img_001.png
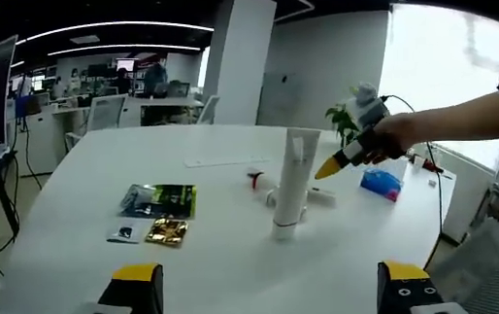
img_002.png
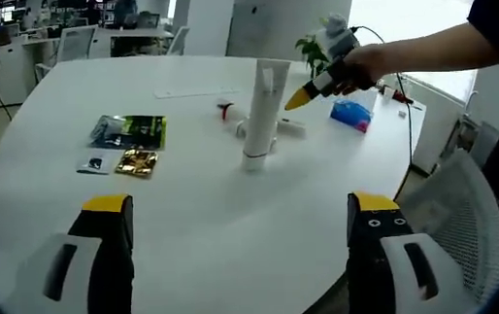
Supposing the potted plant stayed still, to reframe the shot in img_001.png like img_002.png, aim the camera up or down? Down
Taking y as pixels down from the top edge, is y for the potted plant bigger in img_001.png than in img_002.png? Yes
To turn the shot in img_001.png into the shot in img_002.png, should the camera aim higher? No
